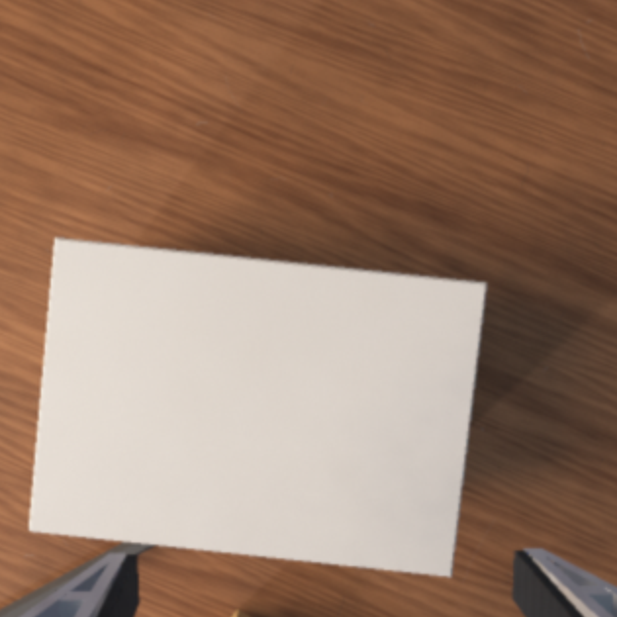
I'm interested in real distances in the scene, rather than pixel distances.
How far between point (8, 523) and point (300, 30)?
0.255 meters

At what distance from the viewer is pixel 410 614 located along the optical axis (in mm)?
253

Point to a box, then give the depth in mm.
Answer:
(255, 406), 170 mm

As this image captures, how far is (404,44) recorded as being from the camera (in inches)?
9.86

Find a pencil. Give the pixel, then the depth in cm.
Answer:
[28,600], 23.5 cm

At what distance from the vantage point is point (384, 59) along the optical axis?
250mm

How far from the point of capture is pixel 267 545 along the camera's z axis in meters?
0.171

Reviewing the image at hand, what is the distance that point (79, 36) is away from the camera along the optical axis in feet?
0.792

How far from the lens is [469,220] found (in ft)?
0.830

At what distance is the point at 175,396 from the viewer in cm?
16.9

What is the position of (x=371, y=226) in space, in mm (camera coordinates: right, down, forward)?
(27, -36, 250)

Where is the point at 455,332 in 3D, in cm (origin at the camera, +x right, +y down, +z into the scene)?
(4.4, 0.7, 17.4)

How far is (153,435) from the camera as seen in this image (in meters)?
0.168
